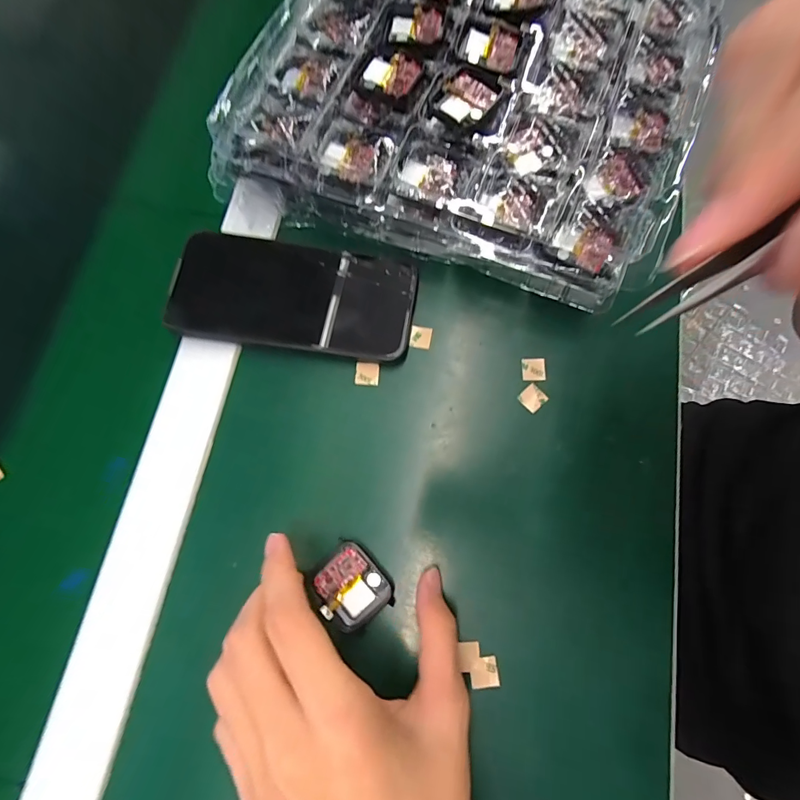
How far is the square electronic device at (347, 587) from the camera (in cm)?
23.8
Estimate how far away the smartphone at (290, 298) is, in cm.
28.2
